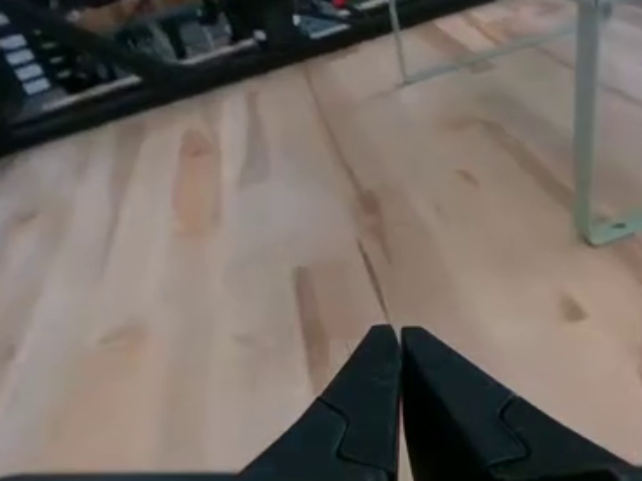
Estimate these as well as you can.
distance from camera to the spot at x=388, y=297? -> About 12.0 inches.
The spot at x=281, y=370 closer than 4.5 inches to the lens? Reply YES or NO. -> NO.
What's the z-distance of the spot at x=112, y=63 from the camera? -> About 27.1 inches.
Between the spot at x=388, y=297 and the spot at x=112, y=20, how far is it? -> About 22.0 inches.
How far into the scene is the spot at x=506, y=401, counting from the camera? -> About 2.9 inches.
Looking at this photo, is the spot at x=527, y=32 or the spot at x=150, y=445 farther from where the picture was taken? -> The spot at x=527, y=32.
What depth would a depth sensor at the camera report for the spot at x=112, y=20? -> About 27.3 inches.
